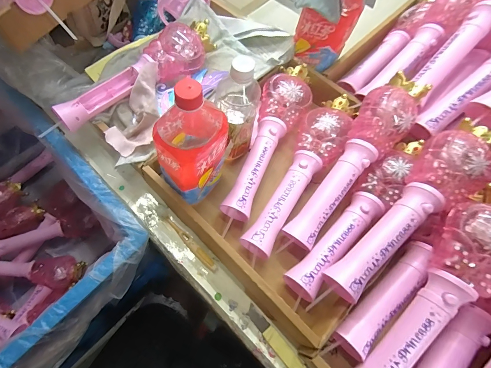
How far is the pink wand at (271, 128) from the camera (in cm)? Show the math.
Edges: (299, 76), (225, 215)
True size ~ 27.5 cm
Size in pixels = sqrt((299 - 225)**2 + (215 - 76)**2) = 157 px
Focal length ~ 280 px
Distance = focal length * true size / size in pixels = 280 * 27.5 / 157 = 49.0 cm
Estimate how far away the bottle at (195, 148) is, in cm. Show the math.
Edges: (189, 77), (189, 203)
True size ~ 17.6 cm
Size in pixels = 203 - 77 = 126 px
Distance = focal length * true size / size in pixels = 280 * 17.6 / 126 = 39.1 cm
